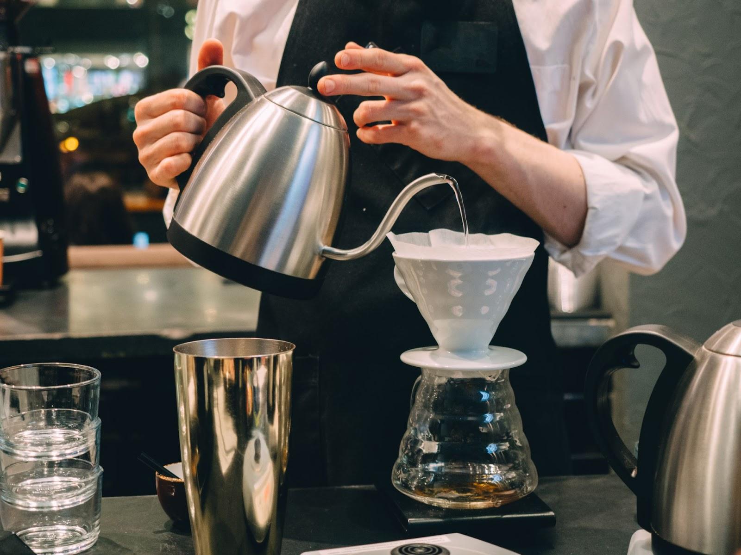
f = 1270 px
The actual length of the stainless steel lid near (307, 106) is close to 0.068 metres.
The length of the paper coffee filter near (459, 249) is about 0.121 metres.
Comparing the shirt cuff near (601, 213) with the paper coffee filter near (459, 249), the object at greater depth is the shirt cuff.
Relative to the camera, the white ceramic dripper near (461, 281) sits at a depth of 1.024 metres.
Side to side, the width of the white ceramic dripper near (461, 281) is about 0.102 metres.
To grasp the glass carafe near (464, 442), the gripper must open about 0.117 metres.
